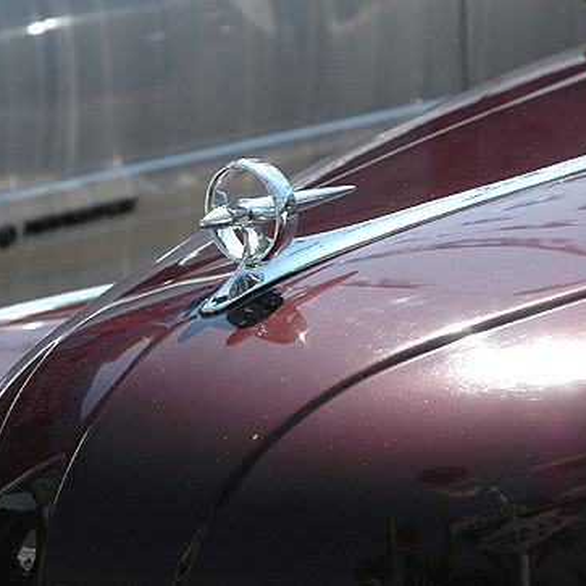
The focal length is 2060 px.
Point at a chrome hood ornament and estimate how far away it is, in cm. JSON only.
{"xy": [254, 225], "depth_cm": 180.6}
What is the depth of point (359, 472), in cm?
156.1
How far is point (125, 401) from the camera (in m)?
1.694
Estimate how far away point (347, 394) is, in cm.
159.1
